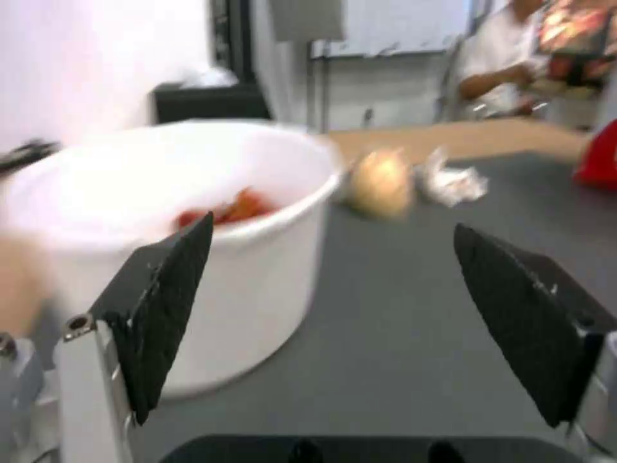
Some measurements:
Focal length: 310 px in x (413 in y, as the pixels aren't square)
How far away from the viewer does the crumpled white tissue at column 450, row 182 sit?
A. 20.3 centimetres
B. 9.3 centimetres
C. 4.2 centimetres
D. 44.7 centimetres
D
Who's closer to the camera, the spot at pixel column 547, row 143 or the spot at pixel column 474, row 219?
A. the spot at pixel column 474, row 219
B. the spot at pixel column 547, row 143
A
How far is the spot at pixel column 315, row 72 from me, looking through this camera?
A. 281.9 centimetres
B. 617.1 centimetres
A
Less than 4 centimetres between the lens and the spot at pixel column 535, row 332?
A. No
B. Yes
A
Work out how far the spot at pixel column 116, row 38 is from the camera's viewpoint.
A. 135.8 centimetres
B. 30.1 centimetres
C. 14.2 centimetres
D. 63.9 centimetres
D
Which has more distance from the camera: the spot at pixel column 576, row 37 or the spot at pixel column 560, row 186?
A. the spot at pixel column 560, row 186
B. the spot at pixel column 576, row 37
B
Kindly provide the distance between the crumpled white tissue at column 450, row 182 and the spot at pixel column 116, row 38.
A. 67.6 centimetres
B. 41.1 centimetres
A
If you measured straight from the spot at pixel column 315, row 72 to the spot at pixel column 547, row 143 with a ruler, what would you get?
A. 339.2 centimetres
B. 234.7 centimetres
B
